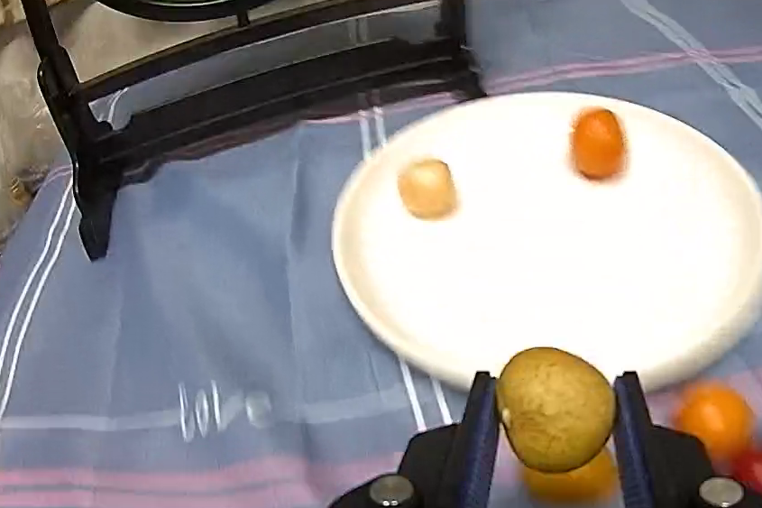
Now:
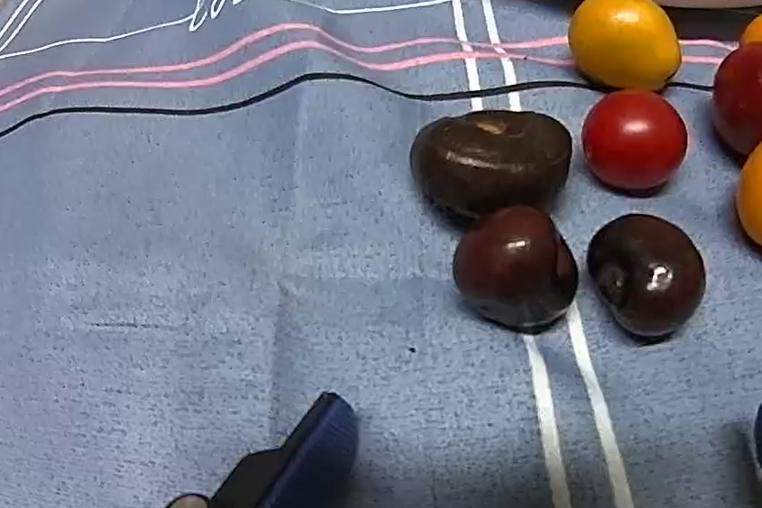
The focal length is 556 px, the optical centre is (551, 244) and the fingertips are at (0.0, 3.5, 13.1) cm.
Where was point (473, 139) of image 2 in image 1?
out of view
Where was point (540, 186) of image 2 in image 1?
out of view
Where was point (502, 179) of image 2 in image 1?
out of view
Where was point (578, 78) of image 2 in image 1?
[532, 500]
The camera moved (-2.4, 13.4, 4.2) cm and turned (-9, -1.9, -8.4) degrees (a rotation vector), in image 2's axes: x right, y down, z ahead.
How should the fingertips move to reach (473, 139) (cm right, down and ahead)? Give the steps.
Match in image 1: out of view, so can't triangulate
Depth by eye ~ 14.1 cm
Right of the camera = (x - centre x) * depth / focal length = (473 - 551) * 14.1 / 556 = -2.0 cm
Down from the camera = (y - centre y) * depth / focal length = (139 - 244) * 14.1 / 556 = -2.7 cm
From the fingertips = (right, down, depth) - fingertips = (-2.0, -2.7, 14.1) - (0.0, 3.5, 13.1) = (-2.0, -6.2, 1.0) cm
Between the fingers? no
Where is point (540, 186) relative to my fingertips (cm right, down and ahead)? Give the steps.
Match in image 1: out of view, so can't triangulate
Depth by eye ~ 14.1 cm
Right of the camera = (x - centre x) * depth / focal length = (540 - 551) * 14.1 / 556 = -0.3 cm
Down from the camera = (y - centre y) * depth / focal length = (186 - 244) * 14.1 / 556 = -1.5 cm
From the fingertips = (right, down, depth) - fingertips = (-0.3, -1.5, 14.1) - (0.0, 3.5, 13.1) = (-0.3, -5.0, 1.0) cm
Between the fingers? no
